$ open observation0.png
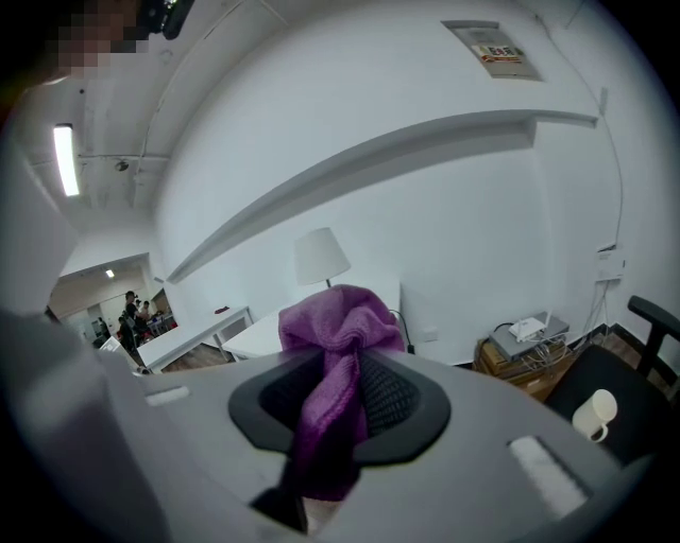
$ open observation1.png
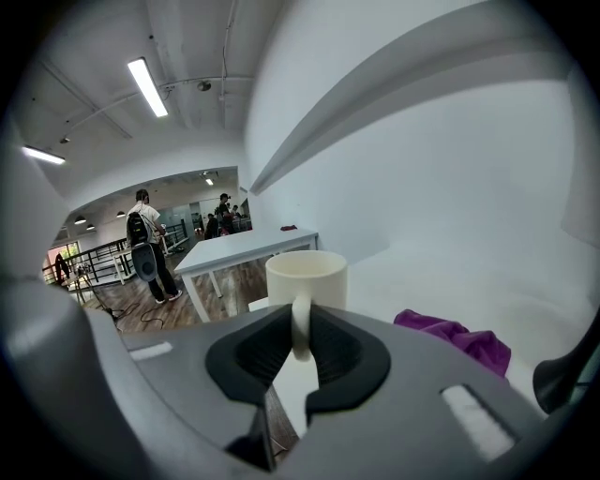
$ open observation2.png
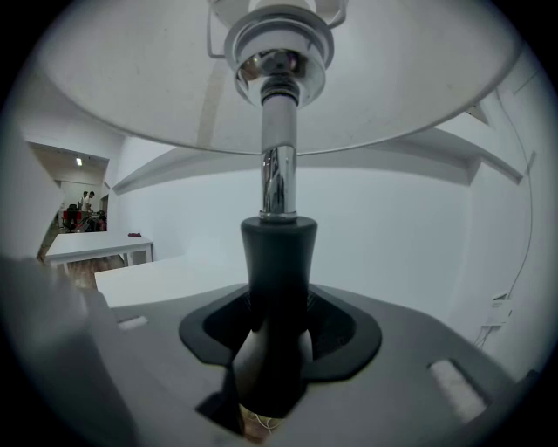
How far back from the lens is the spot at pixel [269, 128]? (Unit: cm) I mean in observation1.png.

114.2

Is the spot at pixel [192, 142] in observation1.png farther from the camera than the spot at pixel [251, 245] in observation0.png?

Yes

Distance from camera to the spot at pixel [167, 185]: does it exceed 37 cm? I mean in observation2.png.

Yes

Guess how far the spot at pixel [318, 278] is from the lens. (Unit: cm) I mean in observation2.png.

50.2

